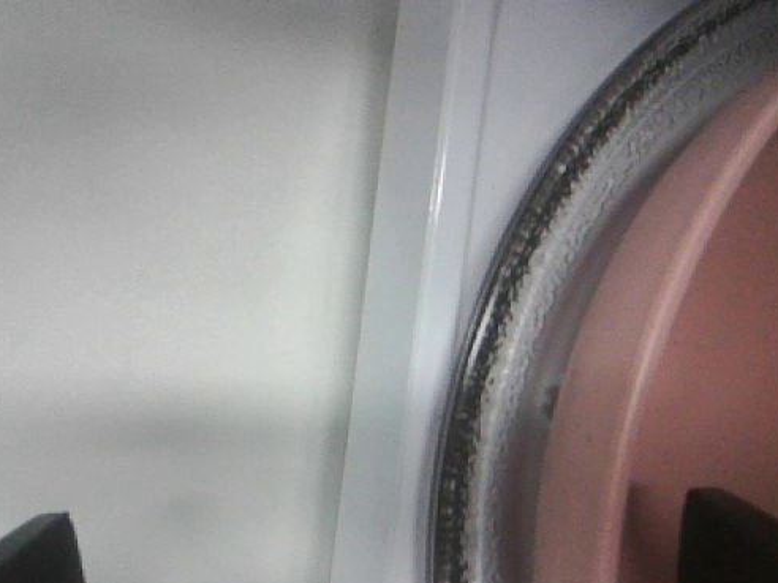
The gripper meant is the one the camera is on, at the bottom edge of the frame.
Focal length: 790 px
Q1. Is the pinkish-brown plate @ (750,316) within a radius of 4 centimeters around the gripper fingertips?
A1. no

